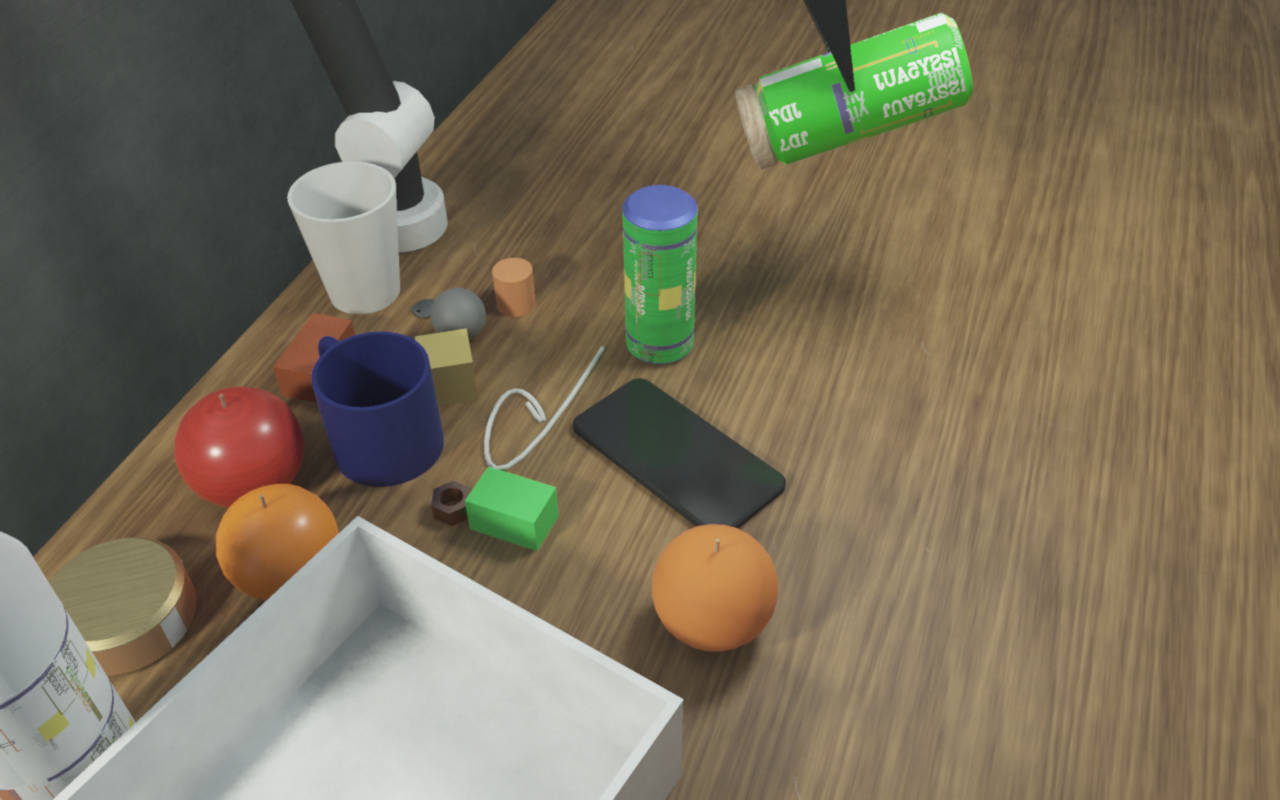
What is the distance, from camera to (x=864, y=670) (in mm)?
682

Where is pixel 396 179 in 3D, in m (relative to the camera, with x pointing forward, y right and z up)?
(0.949, -0.204, 0.185)

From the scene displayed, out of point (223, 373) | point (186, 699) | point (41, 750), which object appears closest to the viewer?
point (41, 750)

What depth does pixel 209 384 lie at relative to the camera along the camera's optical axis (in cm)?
86.9

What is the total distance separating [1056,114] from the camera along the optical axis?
1139 millimetres

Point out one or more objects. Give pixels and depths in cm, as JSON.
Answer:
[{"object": "nut", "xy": [447, 496], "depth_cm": 77.7}]

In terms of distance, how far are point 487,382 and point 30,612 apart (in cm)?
41.1

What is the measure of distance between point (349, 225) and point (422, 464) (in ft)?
0.649

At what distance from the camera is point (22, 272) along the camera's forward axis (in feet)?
3.540

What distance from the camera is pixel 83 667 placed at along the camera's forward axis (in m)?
0.547

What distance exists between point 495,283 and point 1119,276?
0.519 metres

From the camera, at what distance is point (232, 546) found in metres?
0.682

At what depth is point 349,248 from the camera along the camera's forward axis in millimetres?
871

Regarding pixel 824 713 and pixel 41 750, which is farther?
pixel 824 713

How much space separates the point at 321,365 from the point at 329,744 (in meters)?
0.258

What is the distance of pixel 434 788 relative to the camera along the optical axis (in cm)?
62.8

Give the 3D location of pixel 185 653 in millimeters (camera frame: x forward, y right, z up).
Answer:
(696, -279, -156)

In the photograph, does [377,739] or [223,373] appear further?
[223,373]
